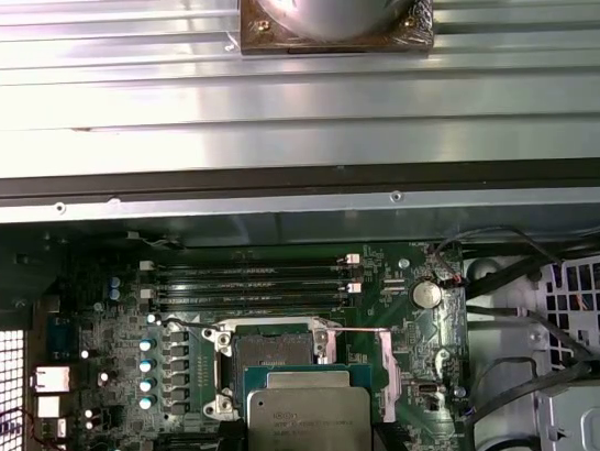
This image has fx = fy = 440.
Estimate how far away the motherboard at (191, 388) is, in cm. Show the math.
Physical size: about 30.2 cm
Edges: (37, 392), (469, 382)
Size in the image = sqrt((469 - 37)^2 + (392 - 382)^2) = 432 px
Depth = focal length * physical size / size in the image = 440 * 30.2 / 432 = 30.8 cm
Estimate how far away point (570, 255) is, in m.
0.30
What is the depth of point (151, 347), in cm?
31.6
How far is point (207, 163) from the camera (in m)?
0.35
